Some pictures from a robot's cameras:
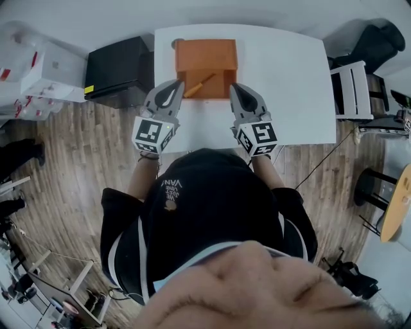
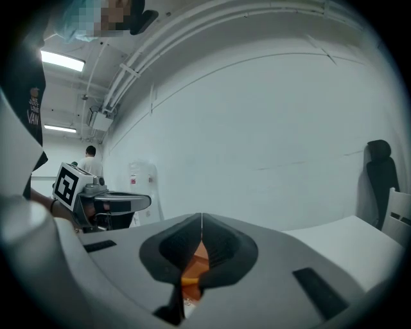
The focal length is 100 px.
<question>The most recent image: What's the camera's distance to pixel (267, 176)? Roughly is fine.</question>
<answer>About 60 cm.</answer>
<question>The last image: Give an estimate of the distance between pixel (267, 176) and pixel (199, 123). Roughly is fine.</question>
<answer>Just about 71 cm.</answer>
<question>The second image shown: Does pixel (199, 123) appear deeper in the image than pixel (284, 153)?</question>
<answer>yep</answer>
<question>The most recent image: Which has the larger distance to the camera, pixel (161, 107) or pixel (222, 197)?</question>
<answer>Pixel (161, 107), it's more distant.</answer>
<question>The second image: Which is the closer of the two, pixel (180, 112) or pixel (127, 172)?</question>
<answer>Pixel (180, 112), by the look of it.</answer>
